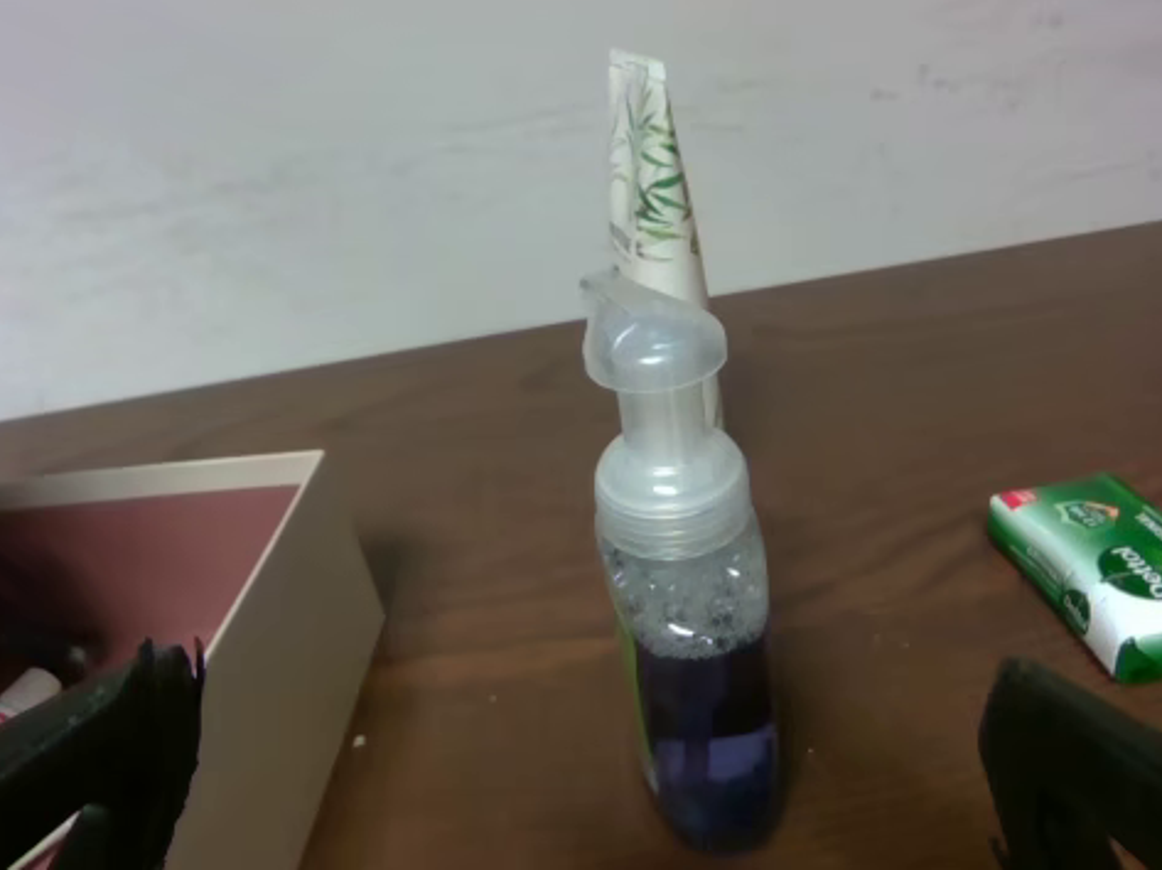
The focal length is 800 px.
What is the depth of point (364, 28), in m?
0.487
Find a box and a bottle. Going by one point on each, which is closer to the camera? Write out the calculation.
Box: at (197, 549), depth ~ 35.4 cm
Bottle: at (674, 505), depth ~ 19.3 cm
Depths: 19.3 < 35.4
Closer to the camera: bottle
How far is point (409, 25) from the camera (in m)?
0.488
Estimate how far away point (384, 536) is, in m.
0.417
